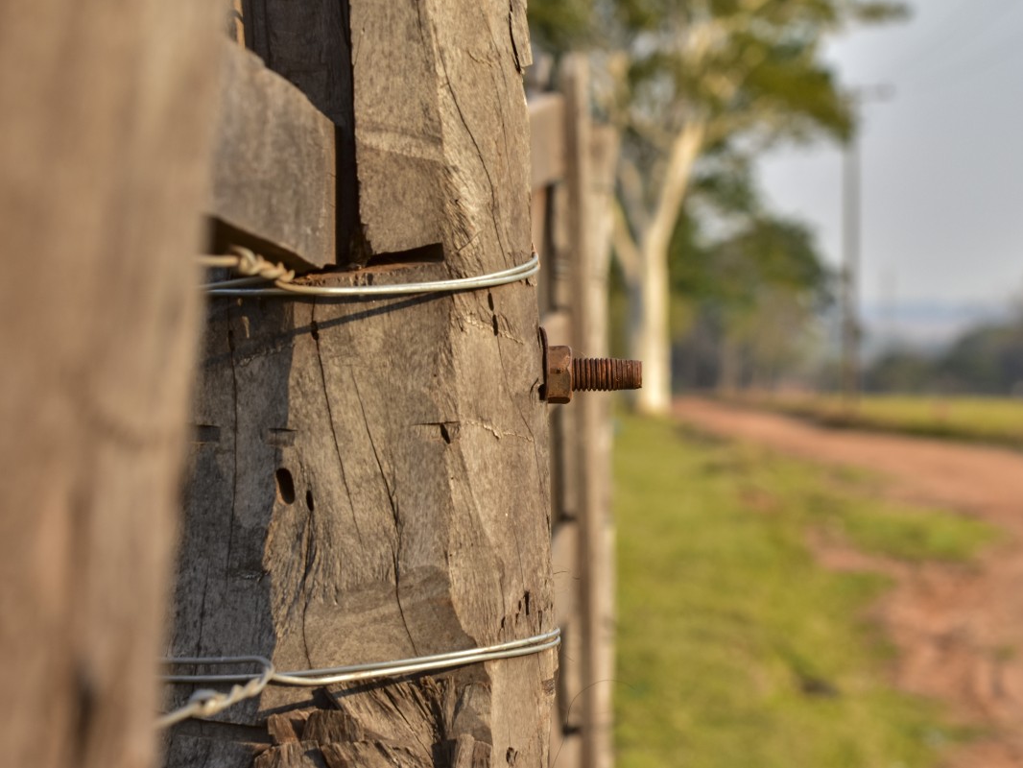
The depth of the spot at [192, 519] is 73.2 centimeters.
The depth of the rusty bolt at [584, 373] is 78.9 centimeters.
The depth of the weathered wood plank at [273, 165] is 68.7 centimeters.
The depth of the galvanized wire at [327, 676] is 72.2 centimeters.
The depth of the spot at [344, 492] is 72.7 centimeters.
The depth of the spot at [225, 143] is 67.1 centimeters.
